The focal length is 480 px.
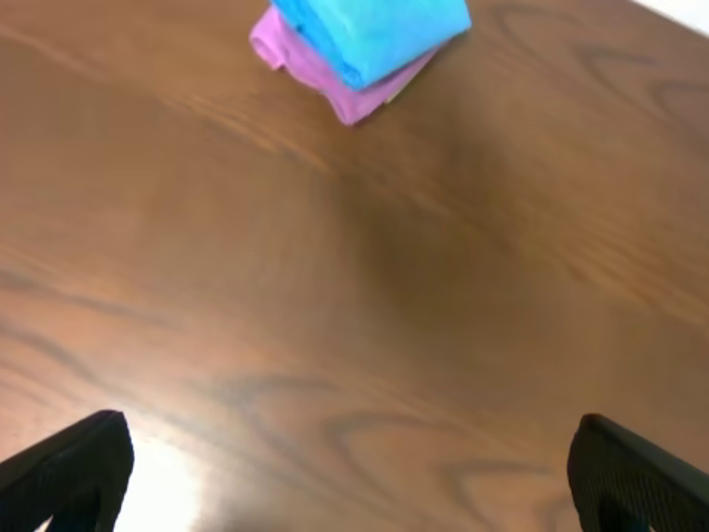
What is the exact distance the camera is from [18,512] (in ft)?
0.209

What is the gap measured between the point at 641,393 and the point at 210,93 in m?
0.506

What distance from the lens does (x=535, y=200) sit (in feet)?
1.605

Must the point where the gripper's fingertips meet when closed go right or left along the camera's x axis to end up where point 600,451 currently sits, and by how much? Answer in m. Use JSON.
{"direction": "right", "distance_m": 0.046}

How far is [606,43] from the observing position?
545mm

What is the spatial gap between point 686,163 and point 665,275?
0.135 meters

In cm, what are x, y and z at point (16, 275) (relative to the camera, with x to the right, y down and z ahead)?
(-27.9, 0.8, 38.8)

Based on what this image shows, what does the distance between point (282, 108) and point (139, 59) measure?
0.458 ft

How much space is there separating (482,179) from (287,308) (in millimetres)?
232

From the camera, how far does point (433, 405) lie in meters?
0.431

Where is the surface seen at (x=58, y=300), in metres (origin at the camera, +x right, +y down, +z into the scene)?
(-0.246, 0.029, 0.390)

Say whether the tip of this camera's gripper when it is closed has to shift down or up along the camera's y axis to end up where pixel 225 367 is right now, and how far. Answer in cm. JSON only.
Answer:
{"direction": "down", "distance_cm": 5.2}

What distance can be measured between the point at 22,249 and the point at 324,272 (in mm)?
254

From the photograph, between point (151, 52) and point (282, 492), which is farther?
point (151, 52)

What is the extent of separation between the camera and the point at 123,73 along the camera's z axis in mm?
437

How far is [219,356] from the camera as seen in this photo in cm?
40.5

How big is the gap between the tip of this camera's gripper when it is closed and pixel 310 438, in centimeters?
33.3

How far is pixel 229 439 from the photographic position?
39.4 cm

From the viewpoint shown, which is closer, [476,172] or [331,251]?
[331,251]

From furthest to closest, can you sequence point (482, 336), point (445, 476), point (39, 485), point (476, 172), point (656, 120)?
point (656, 120)
point (476, 172)
point (482, 336)
point (445, 476)
point (39, 485)

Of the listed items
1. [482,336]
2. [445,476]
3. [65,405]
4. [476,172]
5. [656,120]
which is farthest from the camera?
[656,120]

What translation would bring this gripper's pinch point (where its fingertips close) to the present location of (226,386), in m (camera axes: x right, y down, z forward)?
(-0.105, 0.068, 0.307)

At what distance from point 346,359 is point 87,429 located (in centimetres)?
35.0

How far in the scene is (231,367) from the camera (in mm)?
405

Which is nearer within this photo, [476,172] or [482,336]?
[482,336]

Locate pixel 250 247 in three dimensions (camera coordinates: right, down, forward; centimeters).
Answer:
(-9.3, -1.6, 42.7)

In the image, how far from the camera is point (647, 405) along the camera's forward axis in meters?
0.469
